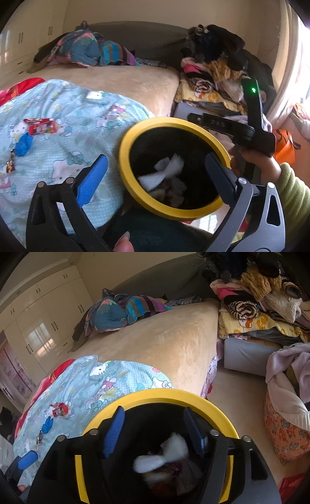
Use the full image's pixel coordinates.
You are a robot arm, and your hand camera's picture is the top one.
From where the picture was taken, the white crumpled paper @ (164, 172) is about 35.3 cm away.
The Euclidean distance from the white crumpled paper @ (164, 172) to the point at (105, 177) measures 21.3 cm.
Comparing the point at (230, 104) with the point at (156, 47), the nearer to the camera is the point at (230, 104).
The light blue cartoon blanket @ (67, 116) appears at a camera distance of 27.6 cm.
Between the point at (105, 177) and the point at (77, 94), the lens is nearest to the point at (105, 177).
